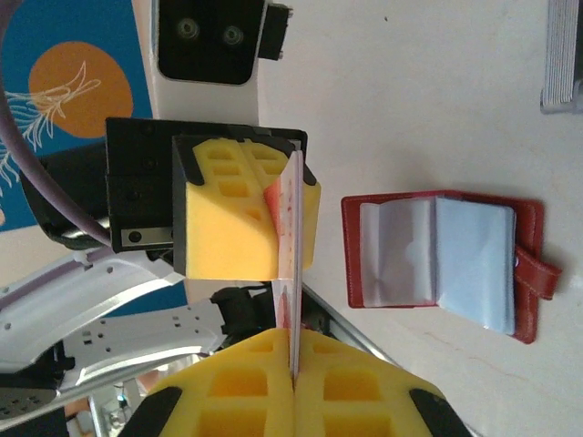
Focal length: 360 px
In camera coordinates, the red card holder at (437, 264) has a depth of 30 cm.
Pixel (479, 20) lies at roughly 23 cm from the camera.
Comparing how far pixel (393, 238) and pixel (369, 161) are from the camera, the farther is pixel (369, 161).
